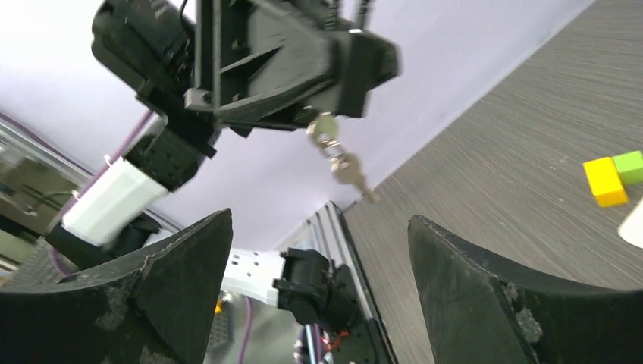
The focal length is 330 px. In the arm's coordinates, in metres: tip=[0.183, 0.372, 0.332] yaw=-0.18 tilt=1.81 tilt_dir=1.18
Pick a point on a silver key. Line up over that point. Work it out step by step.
Silver key: at (322, 130)
Going straight down, the gripper lands: below the picture
Gap right in the picture ≈ 0.027 m
Gap up in the picture ≈ 0.014 m
Picture right, in the arm's axes = (cos(yaw), sin(yaw)) = (cos(-0.18), sin(-0.18)) = (0.984, -0.179)
Picture up, in the arm's axes = (-sin(yaw), cos(yaw)) = (0.179, 0.984)
Move = gap right · picture right + gap up · picture up = 0.027 · (0.984, -0.179) + 0.014 · (0.179, 0.984) = (0.029, 0.009) m
Target = tip + move = (0.183, 0.372) + (0.029, 0.009) = (0.212, 0.381) m
Distance to move = √(0.029² + 0.009²) = 0.030 m
Already lined up (within 0.02 m)? 0.030 ≥ 0.02, so no
